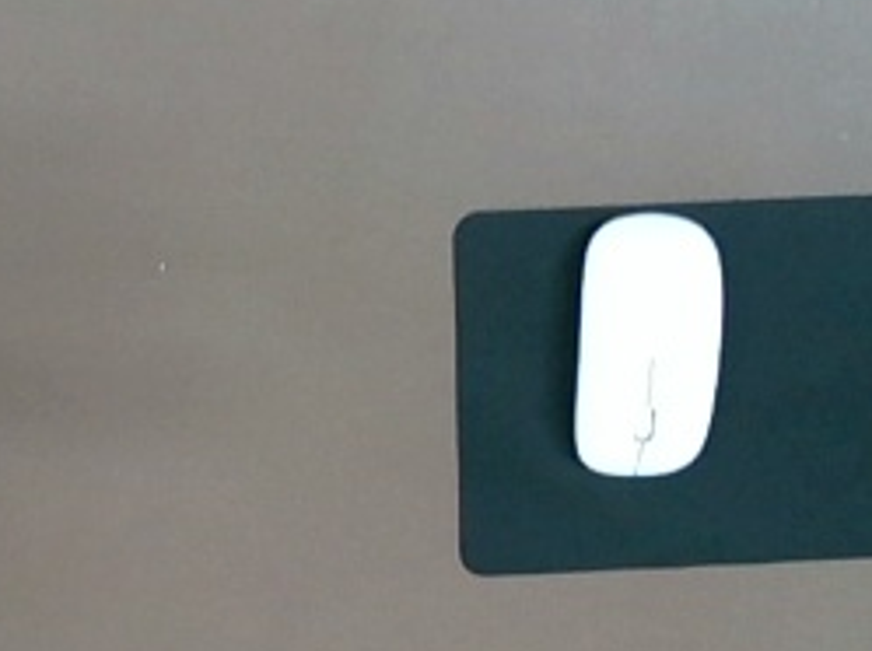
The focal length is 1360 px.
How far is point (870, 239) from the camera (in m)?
0.57
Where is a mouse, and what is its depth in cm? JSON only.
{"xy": [649, 348], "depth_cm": 56.9}
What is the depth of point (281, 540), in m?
0.60
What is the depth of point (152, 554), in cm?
59.6
